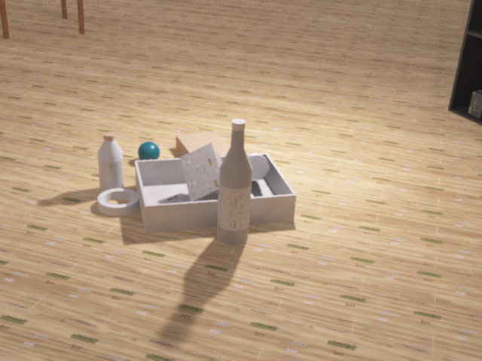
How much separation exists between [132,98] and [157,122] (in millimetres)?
272

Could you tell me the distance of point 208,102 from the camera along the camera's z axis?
2.349 m

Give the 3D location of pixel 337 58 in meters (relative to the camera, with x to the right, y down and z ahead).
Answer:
(0.483, -0.611, 3.039)

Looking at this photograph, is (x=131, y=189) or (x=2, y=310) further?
(x=131, y=189)

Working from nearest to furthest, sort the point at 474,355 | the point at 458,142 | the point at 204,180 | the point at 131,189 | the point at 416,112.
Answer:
the point at 474,355, the point at 204,180, the point at 131,189, the point at 458,142, the point at 416,112

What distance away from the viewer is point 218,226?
4.784 feet

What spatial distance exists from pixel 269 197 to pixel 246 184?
5.81 inches

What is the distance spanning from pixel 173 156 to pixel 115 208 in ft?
1.288

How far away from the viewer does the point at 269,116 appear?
225.0cm

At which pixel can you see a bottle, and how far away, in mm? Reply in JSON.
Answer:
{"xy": [110, 164], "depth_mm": 1592}

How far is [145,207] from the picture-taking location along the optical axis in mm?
1446

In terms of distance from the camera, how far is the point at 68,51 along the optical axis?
9.508ft

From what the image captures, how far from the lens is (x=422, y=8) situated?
439.9 cm

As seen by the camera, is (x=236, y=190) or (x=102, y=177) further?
(x=102, y=177)

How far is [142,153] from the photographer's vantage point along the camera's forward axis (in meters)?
1.793

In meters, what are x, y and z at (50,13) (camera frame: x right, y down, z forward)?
(-1.130, -0.991, 3.614)

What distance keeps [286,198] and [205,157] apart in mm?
235

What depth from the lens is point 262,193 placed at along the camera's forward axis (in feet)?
5.539
